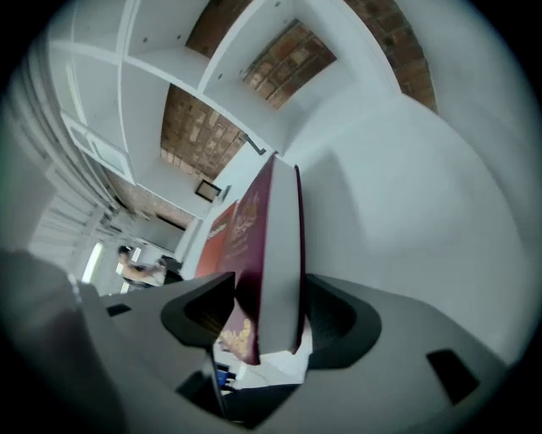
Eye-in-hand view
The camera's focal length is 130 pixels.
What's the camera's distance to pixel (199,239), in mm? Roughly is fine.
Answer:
662 mm
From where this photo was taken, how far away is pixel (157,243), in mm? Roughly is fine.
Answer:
1989 mm
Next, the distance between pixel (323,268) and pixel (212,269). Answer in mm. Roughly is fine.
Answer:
218 mm
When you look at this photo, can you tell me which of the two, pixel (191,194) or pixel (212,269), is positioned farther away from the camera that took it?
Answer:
pixel (191,194)
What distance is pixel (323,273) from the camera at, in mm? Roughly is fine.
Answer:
116 mm
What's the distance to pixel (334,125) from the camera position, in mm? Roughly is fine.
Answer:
207 mm
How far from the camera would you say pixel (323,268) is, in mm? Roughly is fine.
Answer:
119 mm
